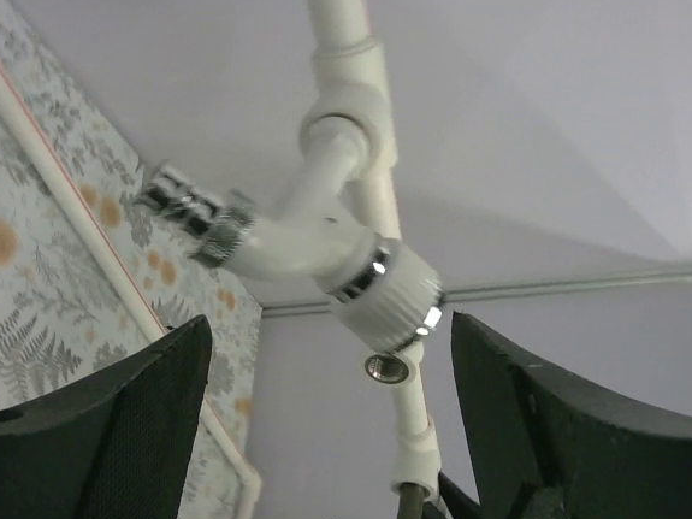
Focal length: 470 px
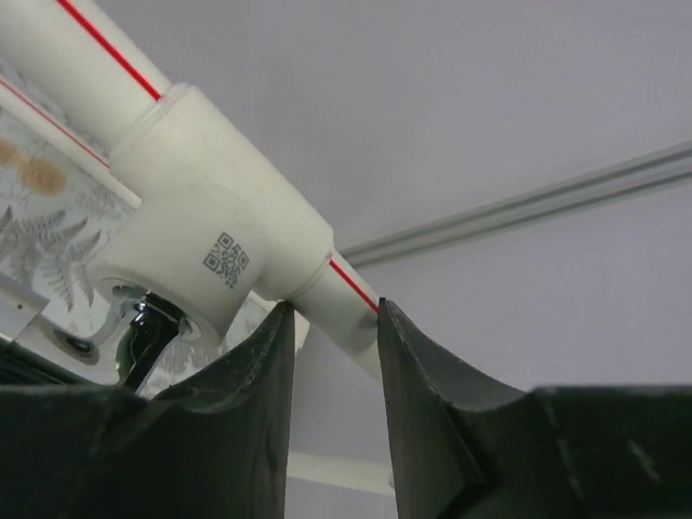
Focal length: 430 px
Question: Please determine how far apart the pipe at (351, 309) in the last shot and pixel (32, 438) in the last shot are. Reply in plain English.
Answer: Somewhere around 122 mm.

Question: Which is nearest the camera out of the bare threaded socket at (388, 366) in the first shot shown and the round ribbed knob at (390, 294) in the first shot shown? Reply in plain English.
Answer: The round ribbed knob, it seems.

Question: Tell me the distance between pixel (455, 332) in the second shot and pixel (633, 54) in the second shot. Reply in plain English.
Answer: That's roughly 321 mm.

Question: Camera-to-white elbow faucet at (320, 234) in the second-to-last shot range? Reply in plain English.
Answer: 157 mm from the camera.

